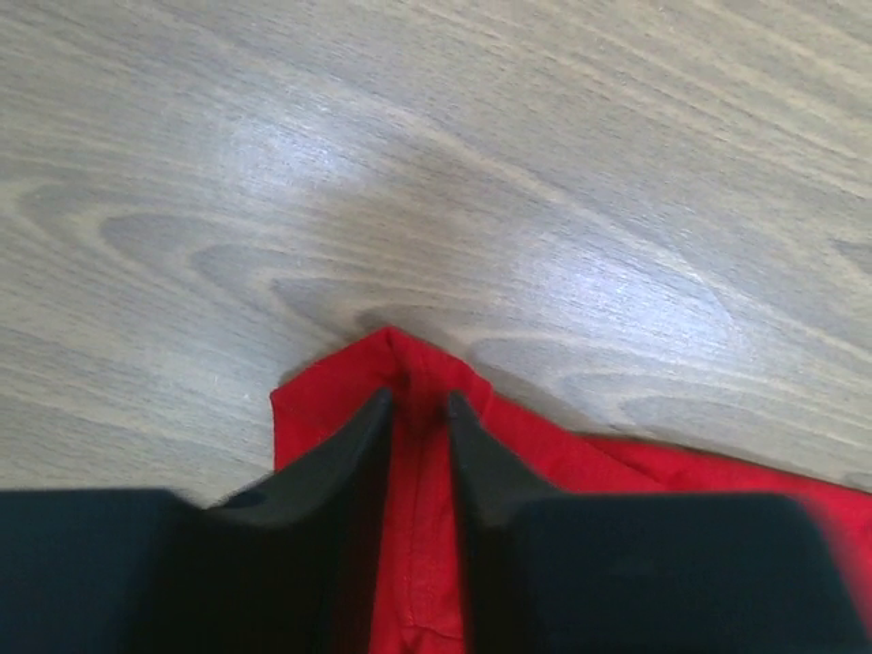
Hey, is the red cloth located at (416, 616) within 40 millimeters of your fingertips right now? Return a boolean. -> false
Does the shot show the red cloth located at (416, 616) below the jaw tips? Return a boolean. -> true
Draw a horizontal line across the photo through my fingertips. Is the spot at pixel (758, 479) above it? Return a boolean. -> false
